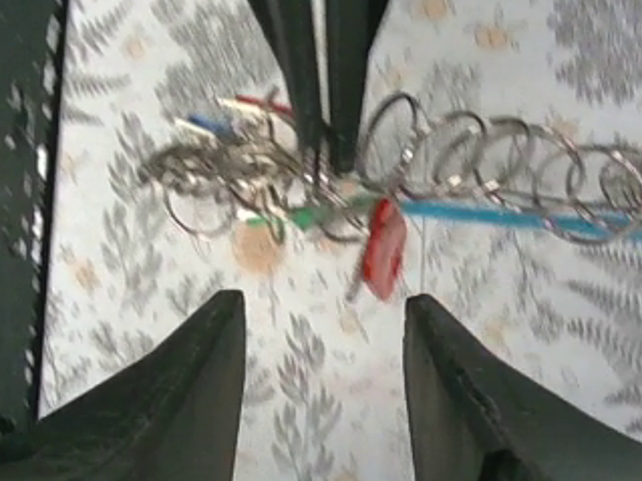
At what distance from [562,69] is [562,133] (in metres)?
0.034

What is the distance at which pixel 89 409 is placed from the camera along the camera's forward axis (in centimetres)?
9.1

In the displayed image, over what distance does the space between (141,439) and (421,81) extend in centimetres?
35.6

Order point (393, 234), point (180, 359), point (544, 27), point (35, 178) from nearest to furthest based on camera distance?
point (180, 359), point (393, 234), point (544, 27), point (35, 178)

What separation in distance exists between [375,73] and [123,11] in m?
0.141

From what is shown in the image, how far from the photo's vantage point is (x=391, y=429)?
1.410 feet

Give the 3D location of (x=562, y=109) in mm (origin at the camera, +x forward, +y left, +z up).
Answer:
(409, -126, 68)

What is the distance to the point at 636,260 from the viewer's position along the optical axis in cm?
41.2

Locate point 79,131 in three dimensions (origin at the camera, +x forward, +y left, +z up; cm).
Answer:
(43.1, 13.2, 6.0)

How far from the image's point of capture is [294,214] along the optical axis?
0.632 feet

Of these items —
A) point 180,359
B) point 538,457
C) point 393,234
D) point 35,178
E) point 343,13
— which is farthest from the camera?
point 35,178

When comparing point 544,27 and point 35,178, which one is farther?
point 35,178

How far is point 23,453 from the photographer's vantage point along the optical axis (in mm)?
76

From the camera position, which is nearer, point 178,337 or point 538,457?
point 538,457

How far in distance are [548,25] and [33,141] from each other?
11.19 inches

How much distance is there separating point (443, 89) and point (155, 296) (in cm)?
19.2

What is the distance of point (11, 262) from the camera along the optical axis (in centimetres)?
43.8

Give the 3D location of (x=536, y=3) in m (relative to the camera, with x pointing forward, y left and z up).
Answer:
(0.405, -0.112, 0.124)

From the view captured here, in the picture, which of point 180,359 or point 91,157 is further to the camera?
point 91,157

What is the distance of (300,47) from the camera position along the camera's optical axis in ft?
0.517

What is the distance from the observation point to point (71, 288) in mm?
438

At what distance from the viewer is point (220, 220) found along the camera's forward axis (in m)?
0.428

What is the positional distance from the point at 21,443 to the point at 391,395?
1.183 feet
